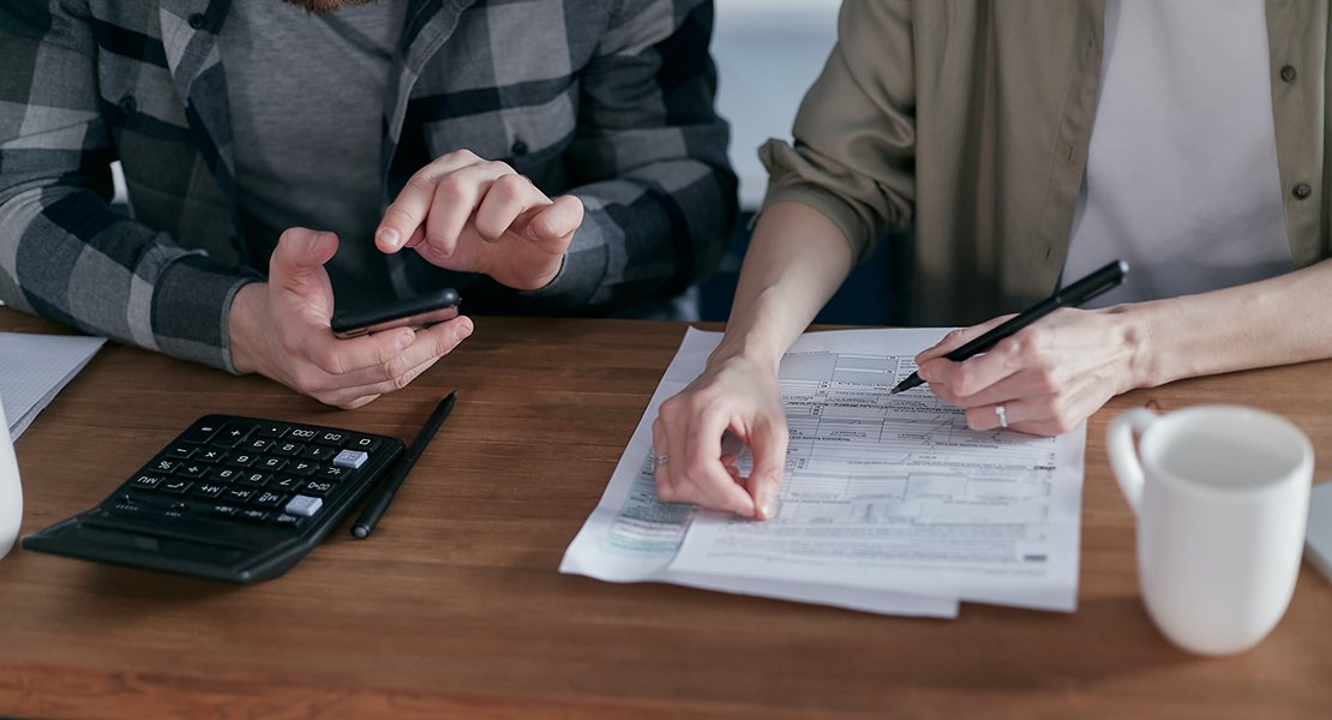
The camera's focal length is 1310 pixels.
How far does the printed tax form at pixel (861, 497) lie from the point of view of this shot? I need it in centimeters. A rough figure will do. That's 64 centimeters.
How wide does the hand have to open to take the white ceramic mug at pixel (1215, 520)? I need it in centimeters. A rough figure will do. roughly 7 centimeters
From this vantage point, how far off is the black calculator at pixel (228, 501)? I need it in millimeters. 658 millimeters or so.
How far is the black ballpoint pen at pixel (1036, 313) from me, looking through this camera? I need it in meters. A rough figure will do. 0.66 meters, roughly.
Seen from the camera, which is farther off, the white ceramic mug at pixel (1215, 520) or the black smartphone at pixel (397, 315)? Looks like the black smartphone.
